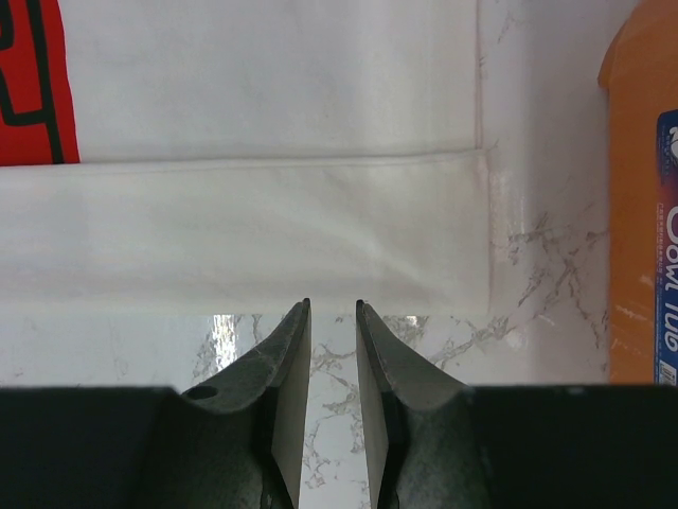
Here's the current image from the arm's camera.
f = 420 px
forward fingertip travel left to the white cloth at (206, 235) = 3.2 in
